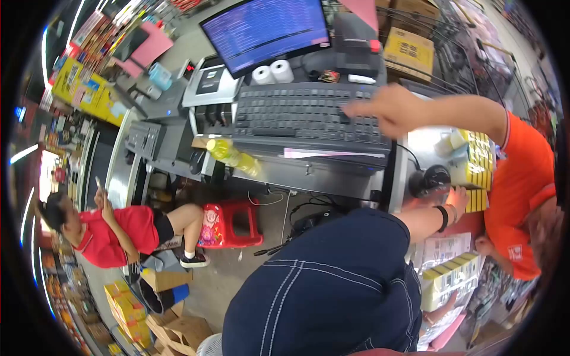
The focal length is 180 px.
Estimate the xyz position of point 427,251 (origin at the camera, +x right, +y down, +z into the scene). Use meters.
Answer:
(0.468, 0.293, 0.444)

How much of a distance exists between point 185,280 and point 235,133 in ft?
5.936

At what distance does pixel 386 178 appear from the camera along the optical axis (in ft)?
1.834

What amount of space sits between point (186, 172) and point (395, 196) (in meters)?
0.816

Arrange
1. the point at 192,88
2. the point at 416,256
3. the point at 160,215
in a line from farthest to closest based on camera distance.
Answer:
the point at 160,215 > the point at 192,88 > the point at 416,256

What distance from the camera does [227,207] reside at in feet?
4.206

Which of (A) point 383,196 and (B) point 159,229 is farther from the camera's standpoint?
(B) point 159,229

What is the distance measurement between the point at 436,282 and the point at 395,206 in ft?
0.963

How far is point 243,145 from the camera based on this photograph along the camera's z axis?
47.9 cm

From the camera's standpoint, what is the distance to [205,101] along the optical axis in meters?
0.533

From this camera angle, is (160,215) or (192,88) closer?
(192,88)

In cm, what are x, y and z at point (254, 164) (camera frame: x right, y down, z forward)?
(-13.7, -0.9, 67.5)

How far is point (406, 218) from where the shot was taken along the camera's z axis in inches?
20.12

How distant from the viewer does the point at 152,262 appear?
95.4 cm

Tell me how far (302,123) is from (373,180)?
297mm

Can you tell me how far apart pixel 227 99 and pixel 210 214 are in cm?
80.0

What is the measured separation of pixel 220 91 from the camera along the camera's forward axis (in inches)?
20.31

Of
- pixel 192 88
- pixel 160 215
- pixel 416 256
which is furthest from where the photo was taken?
pixel 160 215

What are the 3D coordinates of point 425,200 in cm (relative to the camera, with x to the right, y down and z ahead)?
(47.8, 11.9, 51.2)

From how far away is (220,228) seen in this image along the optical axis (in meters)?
1.018

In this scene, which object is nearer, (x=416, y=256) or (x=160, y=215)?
(x=416, y=256)

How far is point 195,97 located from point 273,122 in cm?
34.2

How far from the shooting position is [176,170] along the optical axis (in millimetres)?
702
